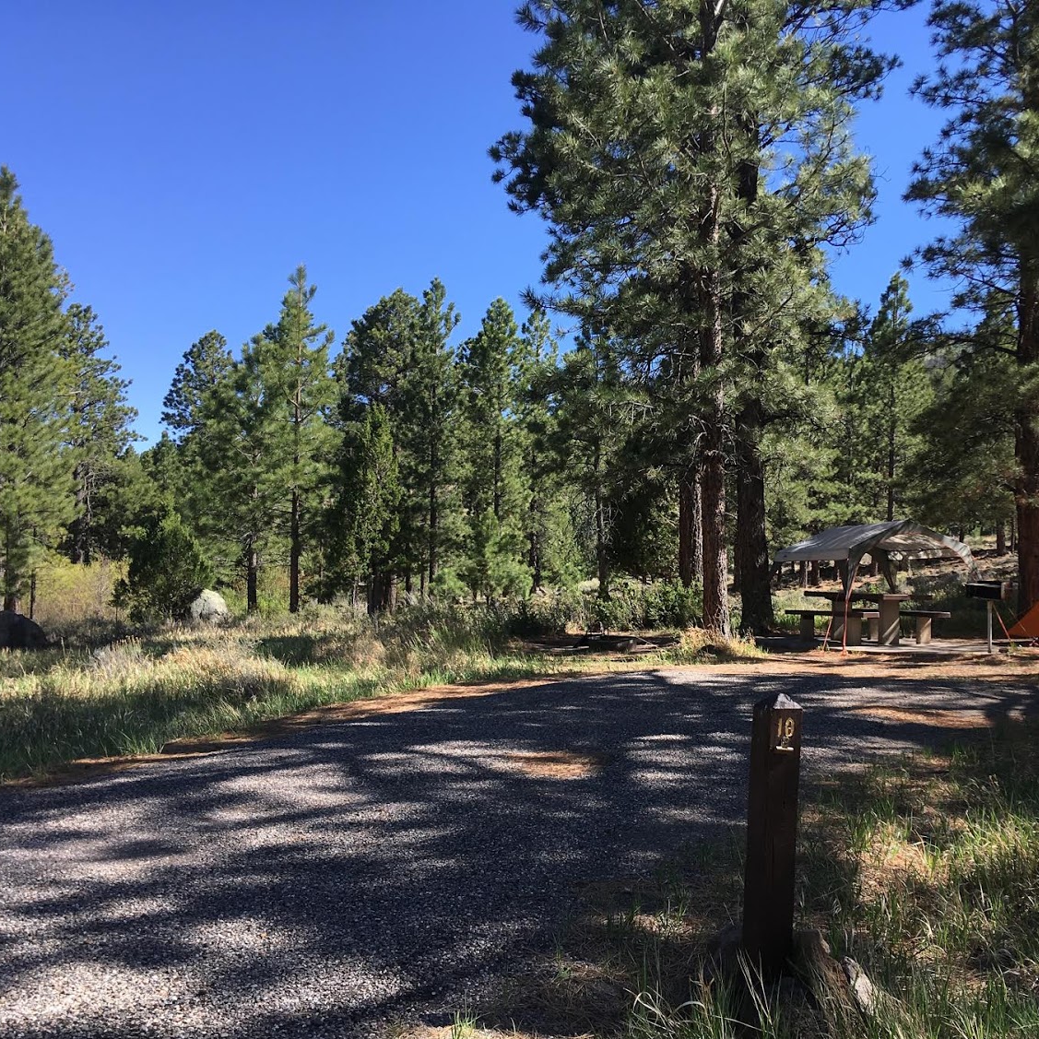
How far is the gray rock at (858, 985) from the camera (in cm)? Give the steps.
Edges: (843, 958), (874, 1011)
True size ≈ 20.5 cm
Apparent size = √((874 − 843)² + (1011 − 958)²) = 61 px
Focal length ≈ 840 px
Depth = focal length × true size / apparent size = 840 × 20.5 / 61 = 282.3 cm
